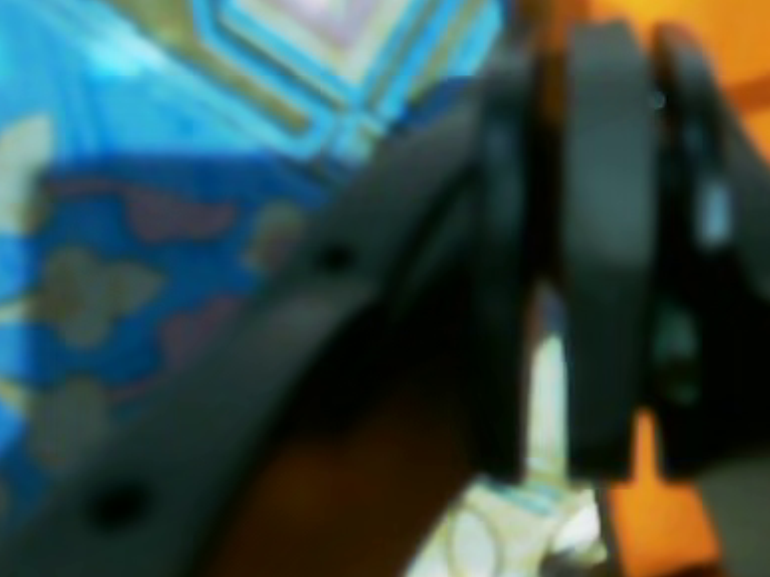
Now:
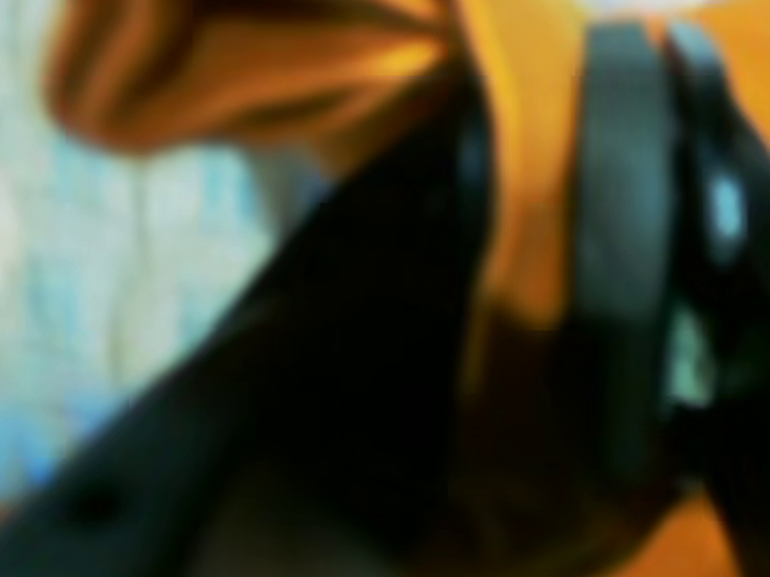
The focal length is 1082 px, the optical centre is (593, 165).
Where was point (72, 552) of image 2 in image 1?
on the gripper
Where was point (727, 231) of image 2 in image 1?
on the gripper
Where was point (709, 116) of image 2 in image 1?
on the gripper
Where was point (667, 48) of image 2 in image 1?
on the gripper
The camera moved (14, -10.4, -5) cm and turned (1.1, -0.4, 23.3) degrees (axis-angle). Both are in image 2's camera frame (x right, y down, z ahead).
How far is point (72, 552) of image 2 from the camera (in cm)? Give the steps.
Match in image 1: it moves with the camera, so can't triangulate
Depth ≈ 5.9 cm
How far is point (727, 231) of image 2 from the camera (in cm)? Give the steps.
Match in image 1: it moves with the camera, so can't triangulate
Depth ≈ 9.1 cm
